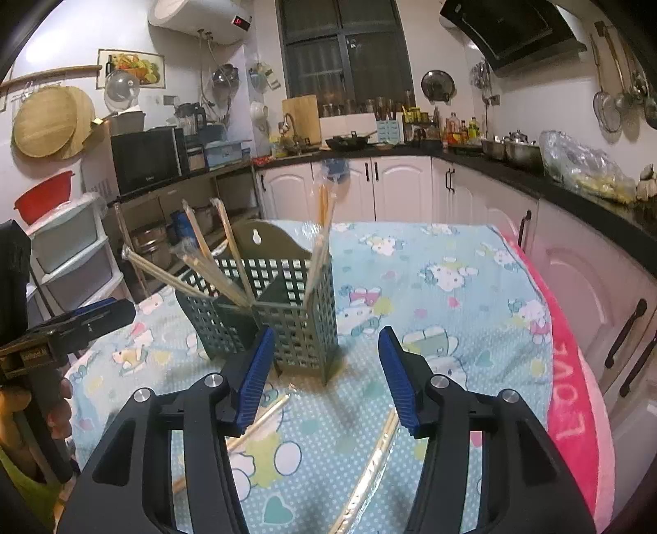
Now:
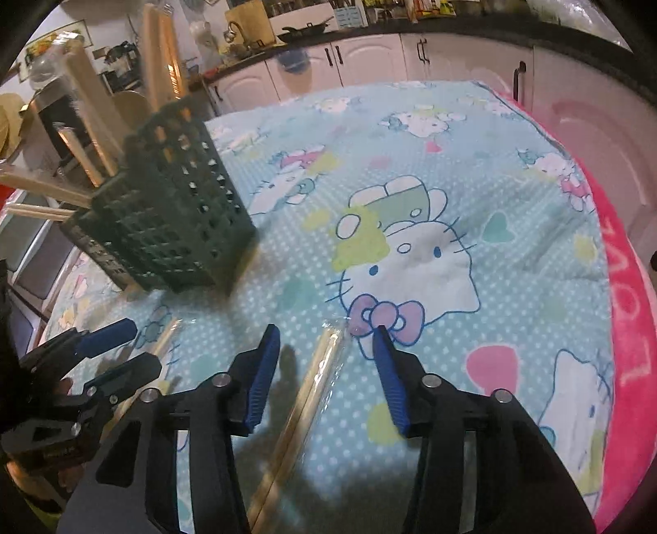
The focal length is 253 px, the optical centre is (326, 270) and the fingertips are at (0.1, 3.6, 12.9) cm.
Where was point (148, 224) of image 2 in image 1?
[294, 335]
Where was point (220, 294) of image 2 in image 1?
[319, 383]
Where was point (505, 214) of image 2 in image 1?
[490, 351]
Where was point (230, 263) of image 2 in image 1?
[328, 366]
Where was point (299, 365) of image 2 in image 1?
[376, 427]
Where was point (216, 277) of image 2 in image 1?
[323, 373]
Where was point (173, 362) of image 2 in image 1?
[284, 421]
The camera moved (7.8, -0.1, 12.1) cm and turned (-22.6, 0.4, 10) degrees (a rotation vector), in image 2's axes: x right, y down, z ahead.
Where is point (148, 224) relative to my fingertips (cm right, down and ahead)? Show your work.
Same point in image 1: (294, 335)
Lens distortion: too large to triangulate
Estimated depth ≈ 12.3 cm
Right of the camera ≈ -10.7 cm
Down from the camera ≈ -2.8 cm
From the fingertips = (right, down, depth) − fingertips = (-10.7, -2.8, 12.3) − (0.1, 3.6, 12.9) = (-10.8, -6.4, -0.6) cm
Between the fingers? no
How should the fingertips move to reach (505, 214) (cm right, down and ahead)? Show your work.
Same point in image 1: (490, 351)
Lens distortion: too large to triangulate
Estimated depth ≈ 14.0 cm
Right of the camera ≈ 12.5 cm
Down from the camera ≈ -3.9 cm
From the fingertips = (right, down, depth) − fingertips = (12.5, -3.9, 14.0) − (0.1, 3.6, 12.9) = (12.4, -7.5, 1.1) cm
Between the fingers? no
